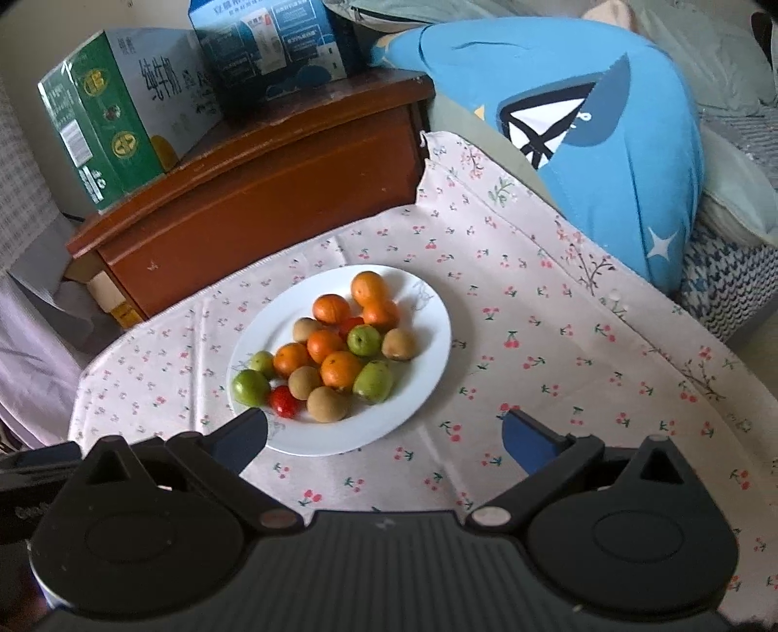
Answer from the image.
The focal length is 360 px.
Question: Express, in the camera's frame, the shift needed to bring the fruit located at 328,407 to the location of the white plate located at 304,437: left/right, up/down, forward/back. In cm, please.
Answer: 1.9 cm to the left, 2.5 cm down, 0.0 cm back.

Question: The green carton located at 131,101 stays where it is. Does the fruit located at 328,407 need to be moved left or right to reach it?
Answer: Left.

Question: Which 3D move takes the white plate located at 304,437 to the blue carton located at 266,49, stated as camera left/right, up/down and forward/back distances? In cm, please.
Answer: 13.1 cm to the left, 53.3 cm up, 17.8 cm forward.

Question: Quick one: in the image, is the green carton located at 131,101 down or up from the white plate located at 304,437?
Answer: Up.

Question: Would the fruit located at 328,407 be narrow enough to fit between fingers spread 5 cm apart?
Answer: Yes.

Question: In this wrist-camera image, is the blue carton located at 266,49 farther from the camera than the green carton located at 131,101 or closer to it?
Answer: Farther.

